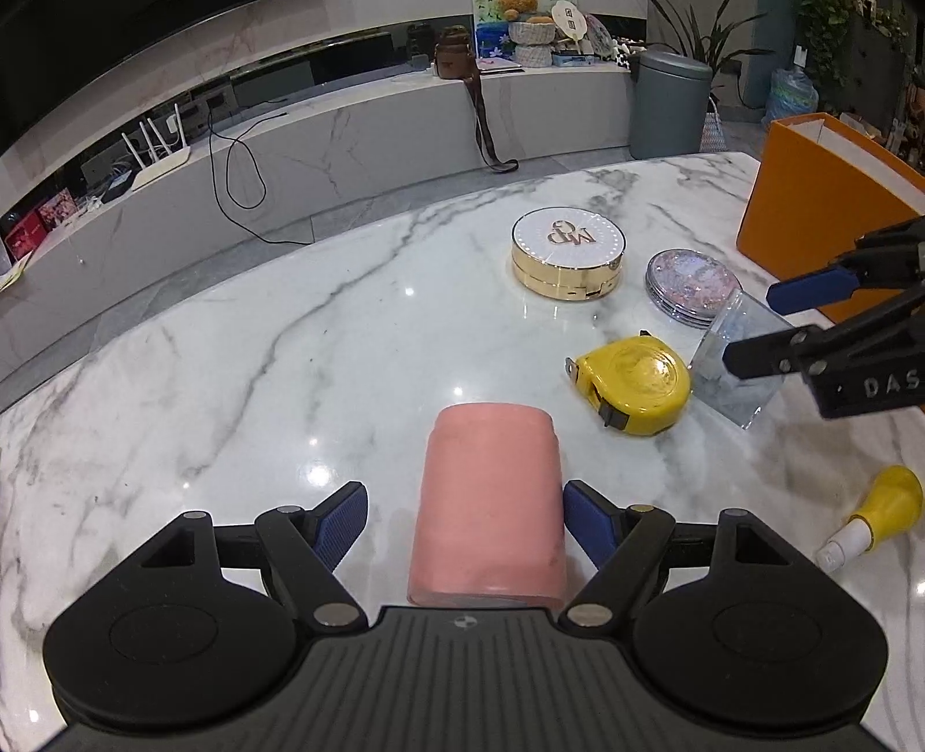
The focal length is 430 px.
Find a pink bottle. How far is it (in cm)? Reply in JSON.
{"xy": [490, 502], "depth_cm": 13.5}
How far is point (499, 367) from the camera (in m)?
0.237
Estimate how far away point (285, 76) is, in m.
1.021
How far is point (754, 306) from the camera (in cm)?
18.8
